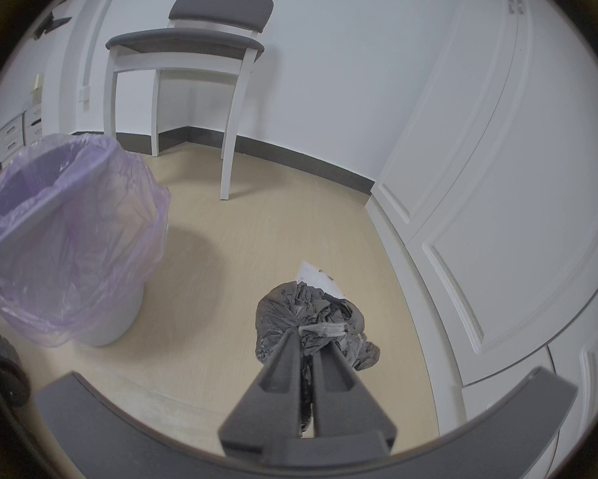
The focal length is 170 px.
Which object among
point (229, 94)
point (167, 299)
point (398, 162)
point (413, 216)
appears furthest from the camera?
point (229, 94)

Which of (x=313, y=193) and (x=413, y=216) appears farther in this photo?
(x=313, y=193)

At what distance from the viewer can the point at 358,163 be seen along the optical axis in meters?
0.87

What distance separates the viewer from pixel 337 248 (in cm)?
49.5

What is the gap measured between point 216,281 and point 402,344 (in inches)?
16.82

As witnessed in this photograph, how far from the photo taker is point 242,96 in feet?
1.04

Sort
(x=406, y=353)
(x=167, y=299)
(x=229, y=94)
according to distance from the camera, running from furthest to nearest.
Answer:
(x=229, y=94)
(x=406, y=353)
(x=167, y=299)

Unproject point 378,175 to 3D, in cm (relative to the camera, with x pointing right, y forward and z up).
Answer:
(46.4, 90.0, 37.8)

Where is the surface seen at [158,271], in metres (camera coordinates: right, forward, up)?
(-0.274, 0.270, -0.061)

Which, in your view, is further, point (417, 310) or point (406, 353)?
point (417, 310)

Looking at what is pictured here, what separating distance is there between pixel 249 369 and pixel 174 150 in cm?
95.7

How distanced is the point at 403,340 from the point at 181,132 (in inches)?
49.92

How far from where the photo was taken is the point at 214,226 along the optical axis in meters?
0.40

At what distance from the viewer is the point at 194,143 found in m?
0.80

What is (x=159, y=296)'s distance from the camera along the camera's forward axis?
0.785 feet

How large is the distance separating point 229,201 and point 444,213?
60.8cm

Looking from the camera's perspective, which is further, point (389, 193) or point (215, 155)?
point (215, 155)

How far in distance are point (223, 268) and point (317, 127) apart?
2.634 feet

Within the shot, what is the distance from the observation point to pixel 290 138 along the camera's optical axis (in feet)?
2.65

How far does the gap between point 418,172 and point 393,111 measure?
49.2 centimetres

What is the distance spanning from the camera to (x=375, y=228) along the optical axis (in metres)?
0.67

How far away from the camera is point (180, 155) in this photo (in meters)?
0.65

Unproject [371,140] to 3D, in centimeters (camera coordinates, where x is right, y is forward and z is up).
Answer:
(38.7, 77.9, 52.8)
